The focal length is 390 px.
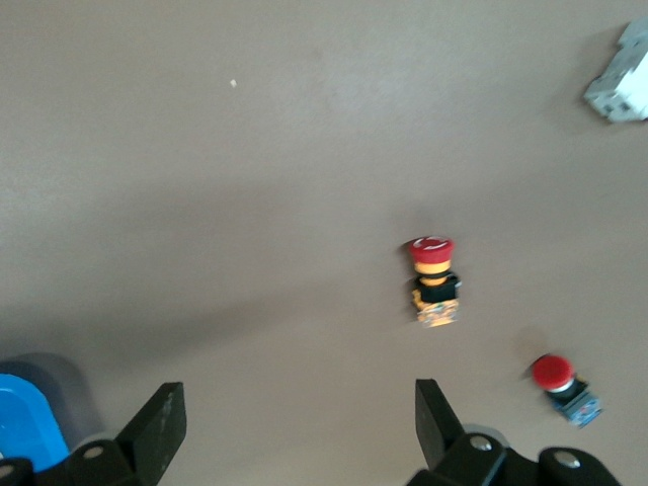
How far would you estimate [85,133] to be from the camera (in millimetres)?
302

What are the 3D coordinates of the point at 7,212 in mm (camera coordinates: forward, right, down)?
(307, -252, -26)

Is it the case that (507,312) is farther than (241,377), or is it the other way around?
(507,312)

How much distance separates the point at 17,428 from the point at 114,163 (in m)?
0.252

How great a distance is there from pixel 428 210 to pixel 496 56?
0.470 feet

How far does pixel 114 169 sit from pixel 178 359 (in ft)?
0.573

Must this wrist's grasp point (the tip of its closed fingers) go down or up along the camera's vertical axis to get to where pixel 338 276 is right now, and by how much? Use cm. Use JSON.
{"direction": "up", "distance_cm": 3.0}

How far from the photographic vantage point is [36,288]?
323mm

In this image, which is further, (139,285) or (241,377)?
(241,377)

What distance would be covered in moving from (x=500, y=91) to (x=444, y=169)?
82 millimetres

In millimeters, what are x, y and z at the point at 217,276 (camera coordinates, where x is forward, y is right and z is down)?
(344, -96, 28)

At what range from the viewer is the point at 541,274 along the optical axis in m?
0.391

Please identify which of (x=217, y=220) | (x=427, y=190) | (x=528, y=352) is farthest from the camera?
(x=528, y=352)

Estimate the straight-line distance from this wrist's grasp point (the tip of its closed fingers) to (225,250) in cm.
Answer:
19.9

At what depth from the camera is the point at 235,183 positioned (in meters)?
0.328

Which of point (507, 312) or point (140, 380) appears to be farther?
point (507, 312)

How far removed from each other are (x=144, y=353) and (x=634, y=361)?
1.696 ft

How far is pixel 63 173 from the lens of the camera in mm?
306

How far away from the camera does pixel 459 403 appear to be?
41.3 centimetres

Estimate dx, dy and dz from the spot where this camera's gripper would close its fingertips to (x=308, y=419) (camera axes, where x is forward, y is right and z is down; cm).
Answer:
(22.7, -0.7, 11.5)

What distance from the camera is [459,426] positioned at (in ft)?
0.380

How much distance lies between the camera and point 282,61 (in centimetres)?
31.1

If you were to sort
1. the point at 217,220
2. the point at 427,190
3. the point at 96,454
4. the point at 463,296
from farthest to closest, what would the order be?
the point at 463,296, the point at 427,190, the point at 217,220, the point at 96,454

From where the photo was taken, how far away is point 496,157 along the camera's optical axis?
356mm

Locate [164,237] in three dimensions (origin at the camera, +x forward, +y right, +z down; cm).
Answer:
(32.9, -13.6, -0.6)

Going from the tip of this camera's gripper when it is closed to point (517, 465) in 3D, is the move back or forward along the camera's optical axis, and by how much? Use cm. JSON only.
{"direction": "back", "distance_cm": 6.2}

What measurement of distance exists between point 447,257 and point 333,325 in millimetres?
121
